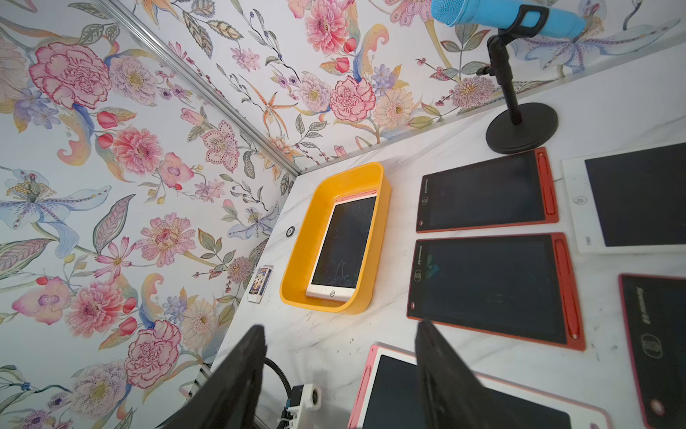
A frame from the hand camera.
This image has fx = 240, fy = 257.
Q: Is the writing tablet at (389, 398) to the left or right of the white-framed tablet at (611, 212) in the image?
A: left
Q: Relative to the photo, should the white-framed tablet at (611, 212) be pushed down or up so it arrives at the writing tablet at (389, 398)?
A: down
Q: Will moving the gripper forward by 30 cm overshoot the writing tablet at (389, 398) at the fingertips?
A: yep
